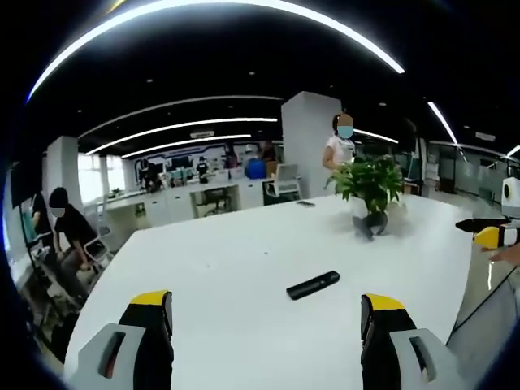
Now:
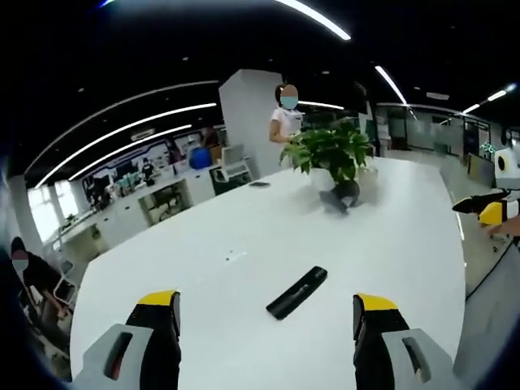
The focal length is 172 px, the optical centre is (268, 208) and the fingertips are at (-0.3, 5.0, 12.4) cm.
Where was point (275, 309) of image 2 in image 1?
[293, 292]
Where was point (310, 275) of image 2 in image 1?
[327, 275]
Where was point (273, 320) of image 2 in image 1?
[289, 300]
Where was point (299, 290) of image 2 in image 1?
[315, 283]
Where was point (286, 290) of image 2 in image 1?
[305, 281]
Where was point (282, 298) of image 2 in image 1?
[301, 286]
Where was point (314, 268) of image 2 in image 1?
[330, 271]
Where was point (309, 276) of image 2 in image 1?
[326, 276]
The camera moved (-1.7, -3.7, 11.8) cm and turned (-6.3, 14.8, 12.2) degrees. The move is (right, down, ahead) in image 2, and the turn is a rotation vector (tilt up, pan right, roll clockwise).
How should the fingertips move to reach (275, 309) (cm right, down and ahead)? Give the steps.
Match in image 1: (293, 292)
Lens distortion: too large to triangulate
Depth by eye ≈ 28.2 cm
Right of the camera ≈ 1.3 cm
Down from the camera ≈ 18.7 cm
From the fingertips = (right, down, depth) - fingertips = (1.3, 18.7, 28.2) - (-0.3, 5.0, 12.4) = (1.6, 13.7, 15.8) cm
Between the fingers? no
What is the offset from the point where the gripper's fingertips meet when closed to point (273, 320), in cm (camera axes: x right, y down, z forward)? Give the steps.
Match in image 1: (289, 300)
Lens distortion: too large to triangulate
Depth by eye ≈ 26.8 cm
Right of the camera ≈ 0.8 cm
Down from the camera ≈ 20.5 cm
From the fingertips = (right, down, depth) - fingertips = (0.8, 20.5, 26.8) - (-0.3, 5.0, 12.4) = (1.1, 15.5, 14.4) cm
Between the fingers? no
